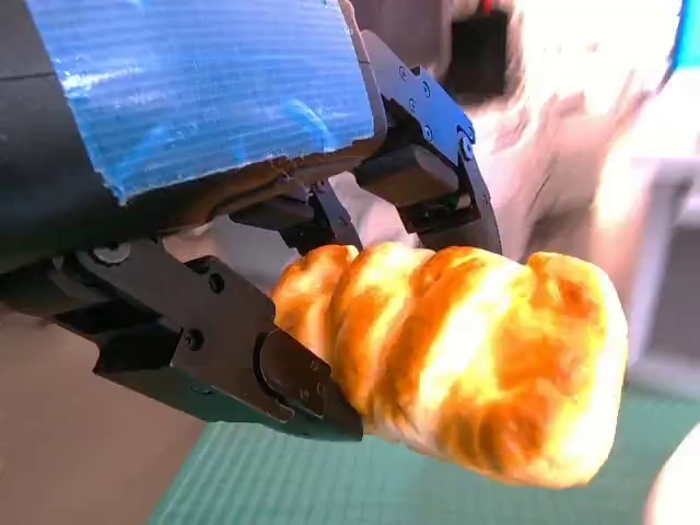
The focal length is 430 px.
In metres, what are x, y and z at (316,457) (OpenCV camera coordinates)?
(-0.021, 0.124, 0.276)

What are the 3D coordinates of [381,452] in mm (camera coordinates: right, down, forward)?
(21, 121, 276)

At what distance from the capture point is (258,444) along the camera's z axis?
28.9cm

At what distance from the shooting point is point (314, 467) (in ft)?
0.882

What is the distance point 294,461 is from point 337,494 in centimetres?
3.8

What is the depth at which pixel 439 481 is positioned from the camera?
0.253m

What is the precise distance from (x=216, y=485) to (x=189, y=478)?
1.9cm

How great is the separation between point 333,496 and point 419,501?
50 millimetres

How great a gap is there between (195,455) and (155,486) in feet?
0.095

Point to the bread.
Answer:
(459, 354)

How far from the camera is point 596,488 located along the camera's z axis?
23.9cm

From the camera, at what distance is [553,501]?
0.770 ft

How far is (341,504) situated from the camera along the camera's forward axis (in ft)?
0.798

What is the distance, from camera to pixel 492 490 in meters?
0.244

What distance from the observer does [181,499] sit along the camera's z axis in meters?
0.254
